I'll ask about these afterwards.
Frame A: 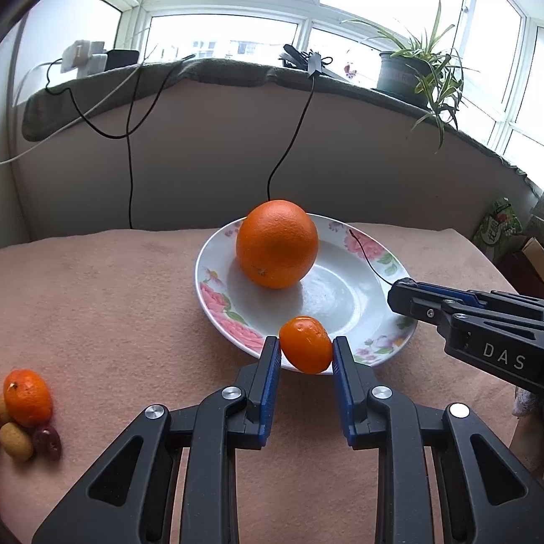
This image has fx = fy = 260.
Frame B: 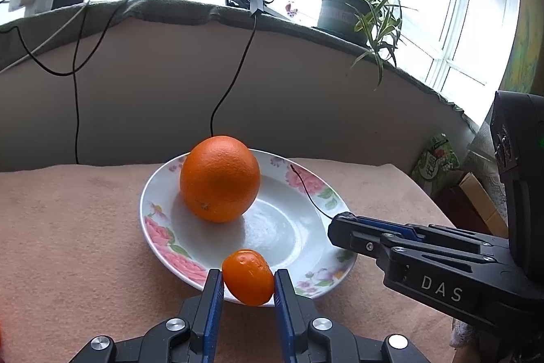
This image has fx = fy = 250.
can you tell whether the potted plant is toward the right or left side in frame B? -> right
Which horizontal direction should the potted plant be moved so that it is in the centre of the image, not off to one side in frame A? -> left
